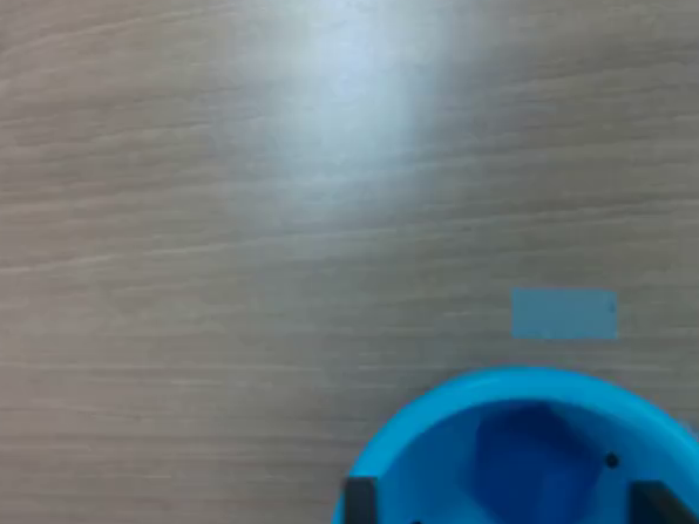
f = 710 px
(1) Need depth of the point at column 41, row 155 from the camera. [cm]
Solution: 26.8 cm
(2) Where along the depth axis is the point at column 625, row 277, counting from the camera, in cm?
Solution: 23.9 cm
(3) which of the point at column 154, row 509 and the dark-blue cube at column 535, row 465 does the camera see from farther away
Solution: The point at column 154, row 509
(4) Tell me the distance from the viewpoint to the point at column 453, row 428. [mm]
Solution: 239 mm
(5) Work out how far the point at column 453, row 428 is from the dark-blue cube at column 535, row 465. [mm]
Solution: 30 mm
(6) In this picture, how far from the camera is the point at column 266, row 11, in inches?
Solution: 10.1 in
